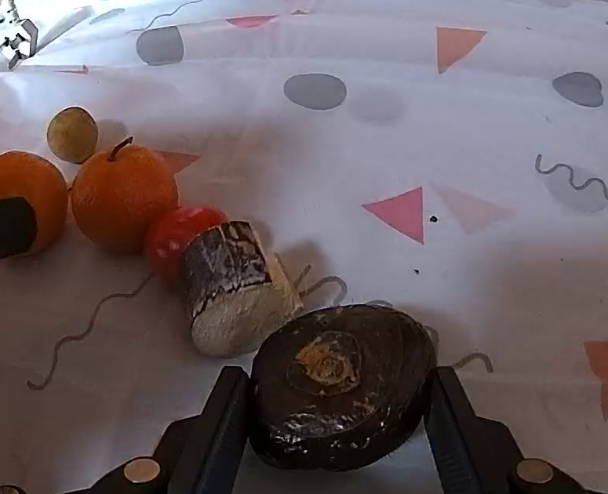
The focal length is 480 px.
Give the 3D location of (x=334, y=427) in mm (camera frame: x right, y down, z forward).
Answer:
(6, 39, 99)

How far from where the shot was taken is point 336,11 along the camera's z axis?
0.291m

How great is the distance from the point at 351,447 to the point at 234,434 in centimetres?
2.5

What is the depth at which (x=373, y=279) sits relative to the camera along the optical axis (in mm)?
157

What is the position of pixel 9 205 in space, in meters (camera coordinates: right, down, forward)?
(-0.096, -0.014, 0.136)

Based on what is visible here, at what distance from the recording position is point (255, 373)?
114 millimetres

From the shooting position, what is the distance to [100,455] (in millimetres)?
119

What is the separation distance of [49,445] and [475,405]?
124 mm

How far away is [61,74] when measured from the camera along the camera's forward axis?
0.832ft

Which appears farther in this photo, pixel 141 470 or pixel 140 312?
pixel 140 312

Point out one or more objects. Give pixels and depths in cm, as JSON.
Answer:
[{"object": "red fruit", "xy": [179, 232], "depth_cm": 14.8}, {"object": "dark round fruit", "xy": [344, 397], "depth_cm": 10.3}, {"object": "oranges", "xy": [124, 197], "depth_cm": 15.6}]

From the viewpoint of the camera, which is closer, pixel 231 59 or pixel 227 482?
pixel 227 482

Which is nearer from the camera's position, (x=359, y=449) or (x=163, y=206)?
(x=359, y=449)

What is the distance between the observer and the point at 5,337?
0.478 feet

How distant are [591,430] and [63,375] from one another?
0.530ft

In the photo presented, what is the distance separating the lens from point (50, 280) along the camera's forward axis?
0.534 feet

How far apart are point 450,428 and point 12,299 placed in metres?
0.156

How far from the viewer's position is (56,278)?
0.163 metres
